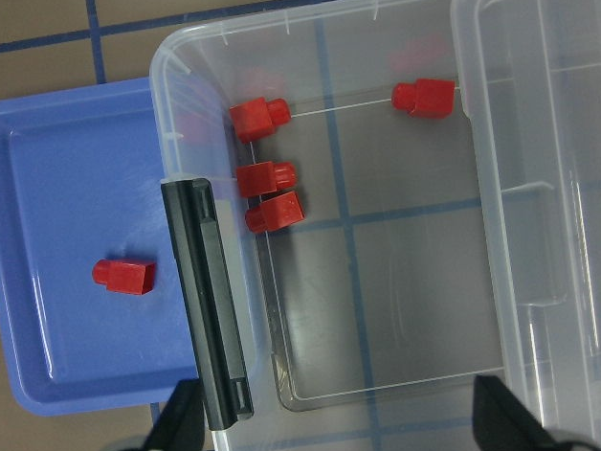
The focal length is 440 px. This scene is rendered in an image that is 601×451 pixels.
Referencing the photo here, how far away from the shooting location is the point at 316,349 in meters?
0.48

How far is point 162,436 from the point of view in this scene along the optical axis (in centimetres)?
11.2

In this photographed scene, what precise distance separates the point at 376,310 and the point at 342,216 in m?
0.11

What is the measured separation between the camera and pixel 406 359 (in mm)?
484

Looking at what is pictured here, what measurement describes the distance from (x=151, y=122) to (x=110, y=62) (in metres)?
0.08

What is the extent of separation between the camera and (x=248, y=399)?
1.062ft

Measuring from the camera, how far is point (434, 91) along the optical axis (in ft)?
1.46

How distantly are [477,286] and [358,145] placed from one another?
20.0cm

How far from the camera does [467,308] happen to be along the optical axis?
48.0cm

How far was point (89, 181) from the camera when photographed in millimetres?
484

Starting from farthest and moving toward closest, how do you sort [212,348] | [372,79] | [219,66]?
1. [372,79]
2. [219,66]
3. [212,348]

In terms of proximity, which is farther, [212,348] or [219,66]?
[219,66]

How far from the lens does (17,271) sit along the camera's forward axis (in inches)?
18.82

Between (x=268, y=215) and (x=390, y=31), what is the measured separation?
7.96 inches

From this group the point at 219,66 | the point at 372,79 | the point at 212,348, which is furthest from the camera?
the point at 372,79

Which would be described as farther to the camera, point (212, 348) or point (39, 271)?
point (39, 271)

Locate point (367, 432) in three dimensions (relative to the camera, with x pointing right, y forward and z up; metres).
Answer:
(0.075, 0.489, -0.229)

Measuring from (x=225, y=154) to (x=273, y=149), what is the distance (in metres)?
0.06

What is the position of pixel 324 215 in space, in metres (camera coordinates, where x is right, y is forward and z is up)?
(0.026, 0.478, 0.010)

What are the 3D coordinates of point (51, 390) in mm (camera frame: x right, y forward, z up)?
(-273, 485, -181)

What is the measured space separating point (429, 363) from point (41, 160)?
1.569 ft

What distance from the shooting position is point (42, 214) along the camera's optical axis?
1.599 feet

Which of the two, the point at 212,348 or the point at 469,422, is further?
the point at 469,422
